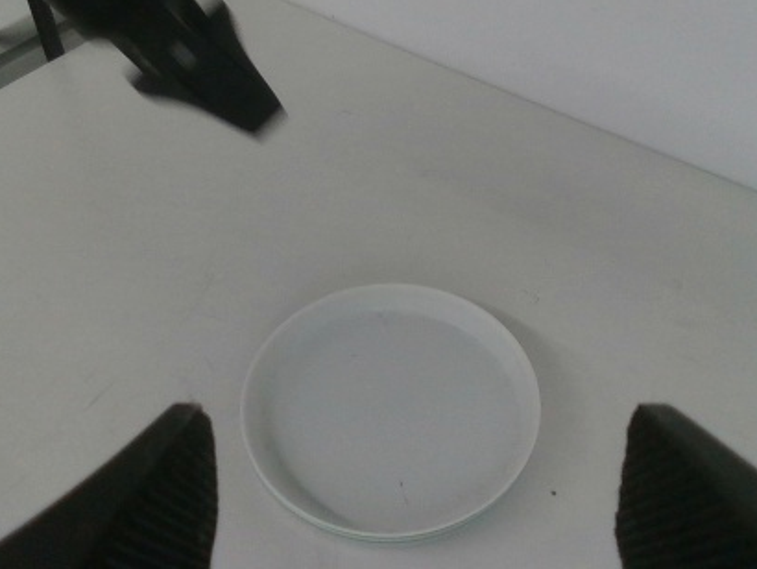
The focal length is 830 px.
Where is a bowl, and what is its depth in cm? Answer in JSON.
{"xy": [392, 407], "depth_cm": 53.6}
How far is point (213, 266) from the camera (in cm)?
63.0
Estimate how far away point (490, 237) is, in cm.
64.0
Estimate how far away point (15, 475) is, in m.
0.513
